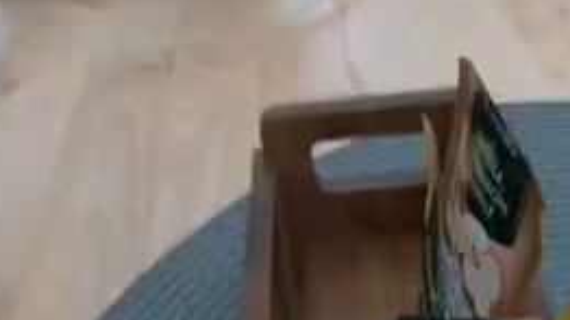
Depth estimate for the spot at (273, 42), please. Report lengths in metres. Return JSON.
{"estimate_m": 0.400}
Work out how far the spot at (38, 155) is from the spot at (497, 303). Report lengths in metres. Return JSON.
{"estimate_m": 0.241}
Work out how far the spot at (3, 308) is from the camera's viewpoint. Report lengths in metres. Return JSON.
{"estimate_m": 0.264}
Okay, how far behind the spot at (497, 303) does the spot at (38, 155) sit in metres? Return JSON.
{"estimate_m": 0.172}
how far between the spot at (3, 308) and the spot at (386, 229)
Report lengths in metres. Return JSON.
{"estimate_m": 0.141}
Give me the range from the camera to the spot at (510, 164). Report lengths in metres. Return JSON.
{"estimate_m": 0.164}
Next, the distance between the spot at (273, 42) and the spot at (268, 59). Report lengths in metres. Return JSON.
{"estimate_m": 0.019}
Which of the spot at (268, 59) and the spot at (386, 229) is at the front, depth-wise? Return JSON.
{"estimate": "spot at (386, 229)"}
